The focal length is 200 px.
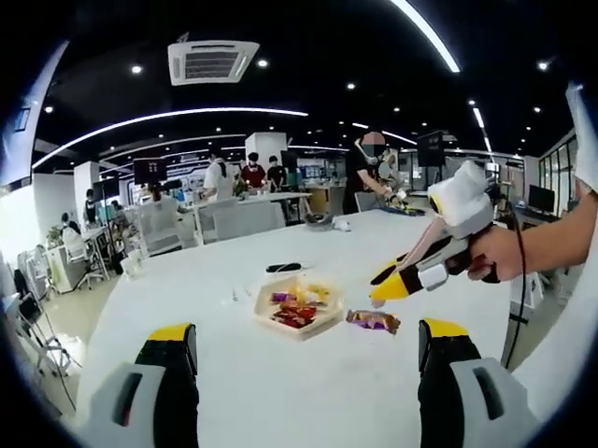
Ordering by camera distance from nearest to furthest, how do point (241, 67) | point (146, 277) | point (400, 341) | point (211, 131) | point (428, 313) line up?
point (400, 341) → point (428, 313) → point (146, 277) → point (241, 67) → point (211, 131)

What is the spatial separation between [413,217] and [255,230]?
1110mm

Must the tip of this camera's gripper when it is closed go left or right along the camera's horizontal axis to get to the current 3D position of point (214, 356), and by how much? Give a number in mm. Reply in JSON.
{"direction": "left", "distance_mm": 174}

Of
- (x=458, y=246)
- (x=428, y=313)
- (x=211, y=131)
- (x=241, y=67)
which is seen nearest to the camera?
(x=458, y=246)

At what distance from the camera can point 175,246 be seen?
5.628 feet

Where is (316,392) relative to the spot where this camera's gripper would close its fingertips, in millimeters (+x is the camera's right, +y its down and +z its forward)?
(22, 201, 109)

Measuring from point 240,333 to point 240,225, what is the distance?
844 millimetres

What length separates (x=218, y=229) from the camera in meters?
1.06

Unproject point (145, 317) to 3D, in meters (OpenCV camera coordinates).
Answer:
(-0.441, 0.239, 0.376)

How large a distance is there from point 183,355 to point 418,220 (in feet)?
4.65

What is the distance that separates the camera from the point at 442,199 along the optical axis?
176 millimetres

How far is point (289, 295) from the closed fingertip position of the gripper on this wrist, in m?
0.37

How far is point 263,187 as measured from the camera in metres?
4.21

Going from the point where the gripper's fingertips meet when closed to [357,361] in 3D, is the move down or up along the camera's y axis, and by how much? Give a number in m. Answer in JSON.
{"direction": "down", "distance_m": 0.182}

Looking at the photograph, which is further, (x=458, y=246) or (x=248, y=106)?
(x=248, y=106)

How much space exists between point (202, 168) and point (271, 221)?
5.24 meters

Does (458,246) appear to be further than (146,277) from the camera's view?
No

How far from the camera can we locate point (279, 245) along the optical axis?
0.93 metres

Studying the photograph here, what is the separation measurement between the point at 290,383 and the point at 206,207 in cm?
178.3

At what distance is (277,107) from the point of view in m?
3.78

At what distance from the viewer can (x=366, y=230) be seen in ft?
3.53

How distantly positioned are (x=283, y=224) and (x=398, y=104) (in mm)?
4407

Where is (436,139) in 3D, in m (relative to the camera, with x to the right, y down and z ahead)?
(1.318, -0.918, 1.478)

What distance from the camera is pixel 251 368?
284 millimetres

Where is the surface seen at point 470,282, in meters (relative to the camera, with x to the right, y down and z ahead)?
(0.529, 0.161, 0.446)

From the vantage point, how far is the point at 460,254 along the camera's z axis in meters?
0.16
